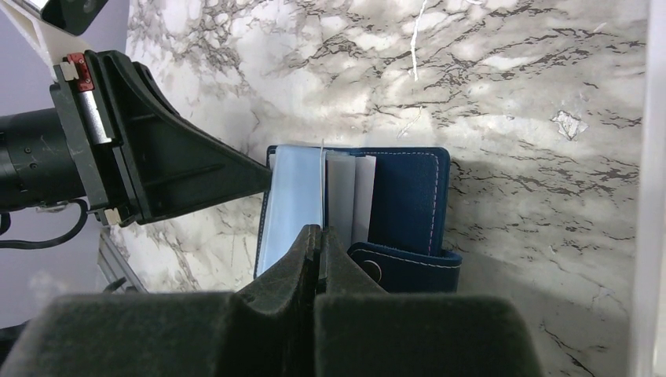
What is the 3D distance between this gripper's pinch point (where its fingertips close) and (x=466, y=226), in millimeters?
65

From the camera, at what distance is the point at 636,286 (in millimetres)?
113

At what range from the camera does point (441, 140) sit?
162 mm

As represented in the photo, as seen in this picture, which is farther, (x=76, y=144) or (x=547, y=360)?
(x=76, y=144)

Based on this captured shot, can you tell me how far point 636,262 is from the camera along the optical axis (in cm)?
11.3

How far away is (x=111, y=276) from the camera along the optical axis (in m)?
0.569

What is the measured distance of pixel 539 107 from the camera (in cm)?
13.4

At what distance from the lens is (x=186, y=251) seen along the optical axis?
362 mm

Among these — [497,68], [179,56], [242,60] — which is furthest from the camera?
[179,56]

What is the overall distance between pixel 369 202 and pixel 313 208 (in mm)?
42

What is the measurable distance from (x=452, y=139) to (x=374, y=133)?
0.046 meters

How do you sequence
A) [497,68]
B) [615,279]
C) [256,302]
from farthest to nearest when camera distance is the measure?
[497,68]
[615,279]
[256,302]

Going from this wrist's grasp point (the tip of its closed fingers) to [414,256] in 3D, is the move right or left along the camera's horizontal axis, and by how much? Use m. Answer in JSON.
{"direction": "right", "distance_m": 0.038}

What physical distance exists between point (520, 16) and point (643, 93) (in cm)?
5.5

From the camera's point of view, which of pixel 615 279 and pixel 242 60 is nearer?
pixel 615 279

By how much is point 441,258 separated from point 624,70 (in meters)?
0.092

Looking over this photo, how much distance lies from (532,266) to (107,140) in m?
0.221

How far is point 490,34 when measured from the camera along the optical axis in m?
0.147

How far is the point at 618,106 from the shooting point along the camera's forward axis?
11.7 centimetres

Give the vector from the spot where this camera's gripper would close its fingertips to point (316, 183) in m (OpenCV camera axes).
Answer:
(-0.005, -0.023, 0.053)

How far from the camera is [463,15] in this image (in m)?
0.155

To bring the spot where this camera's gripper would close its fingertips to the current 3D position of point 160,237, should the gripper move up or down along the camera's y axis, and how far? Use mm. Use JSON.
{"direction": "down", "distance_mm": 39}

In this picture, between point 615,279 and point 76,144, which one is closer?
point 615,279

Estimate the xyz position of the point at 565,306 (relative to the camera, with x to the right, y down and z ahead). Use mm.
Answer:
(87, 44, 127)

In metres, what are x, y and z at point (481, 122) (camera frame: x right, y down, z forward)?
(0.065, -0.030, 0.150)

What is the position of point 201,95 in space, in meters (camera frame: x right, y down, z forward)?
(-0.134, -0.095, 0.339)

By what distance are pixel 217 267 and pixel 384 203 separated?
0.208 m
